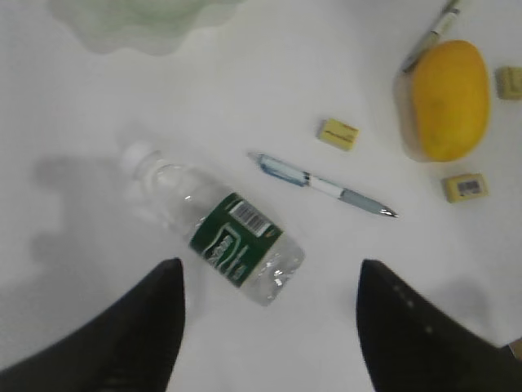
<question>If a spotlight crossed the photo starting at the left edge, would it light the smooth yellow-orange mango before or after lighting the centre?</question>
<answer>after</answer>
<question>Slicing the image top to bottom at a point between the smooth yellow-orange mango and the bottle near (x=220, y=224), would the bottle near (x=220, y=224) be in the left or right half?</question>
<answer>left</answer>
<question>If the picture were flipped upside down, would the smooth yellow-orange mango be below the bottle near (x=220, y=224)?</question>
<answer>yes</answer>
